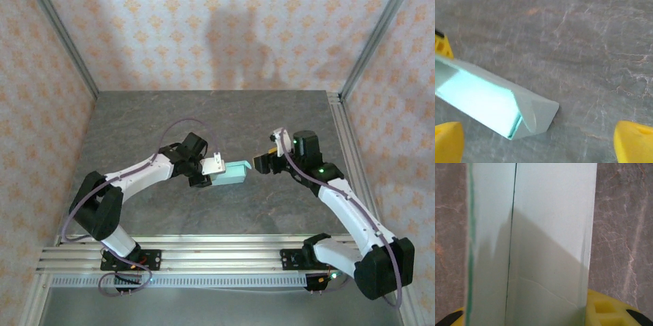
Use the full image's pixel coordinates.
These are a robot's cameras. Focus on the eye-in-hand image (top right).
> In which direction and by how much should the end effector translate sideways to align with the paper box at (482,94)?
left by 2.2in
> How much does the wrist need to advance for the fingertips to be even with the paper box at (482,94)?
4.0in
